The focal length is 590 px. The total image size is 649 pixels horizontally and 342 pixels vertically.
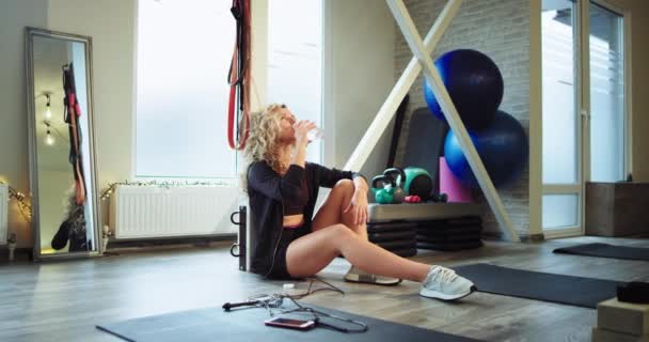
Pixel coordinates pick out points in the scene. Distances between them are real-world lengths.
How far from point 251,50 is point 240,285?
1511 millimetres

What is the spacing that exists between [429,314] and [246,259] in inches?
62.8

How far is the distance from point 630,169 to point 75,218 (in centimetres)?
700

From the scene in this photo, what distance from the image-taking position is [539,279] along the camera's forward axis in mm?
3506

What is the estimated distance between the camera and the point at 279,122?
132 inches

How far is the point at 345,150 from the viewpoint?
6820 mm

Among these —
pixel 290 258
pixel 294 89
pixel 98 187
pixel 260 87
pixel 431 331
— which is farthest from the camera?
pixel 294 89

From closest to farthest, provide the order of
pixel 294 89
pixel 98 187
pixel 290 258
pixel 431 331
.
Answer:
1. pixel 431 331
2. pixel 290 258
3. pixel 98 187
4. pixel 294 89

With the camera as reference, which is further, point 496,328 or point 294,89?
point 294,89

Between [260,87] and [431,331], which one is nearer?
[431,331]

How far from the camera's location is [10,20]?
14.3 ft

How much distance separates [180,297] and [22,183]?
7.34 feet

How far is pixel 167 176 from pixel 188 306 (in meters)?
2.82

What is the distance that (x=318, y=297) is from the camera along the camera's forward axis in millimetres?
2889

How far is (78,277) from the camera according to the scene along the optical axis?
351cm

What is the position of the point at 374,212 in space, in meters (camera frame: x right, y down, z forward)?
(0.38, 0.31, 4.53)

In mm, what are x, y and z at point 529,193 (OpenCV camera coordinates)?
(2092, 234, 6047)

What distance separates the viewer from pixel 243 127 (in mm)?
3715

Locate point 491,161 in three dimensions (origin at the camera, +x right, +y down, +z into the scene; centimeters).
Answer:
(162, -9, 576)

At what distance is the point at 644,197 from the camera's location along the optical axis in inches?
283

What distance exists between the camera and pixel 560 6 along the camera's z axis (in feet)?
22.3

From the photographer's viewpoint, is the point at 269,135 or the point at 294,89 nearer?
the point at 269,135

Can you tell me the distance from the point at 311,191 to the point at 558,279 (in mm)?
1552
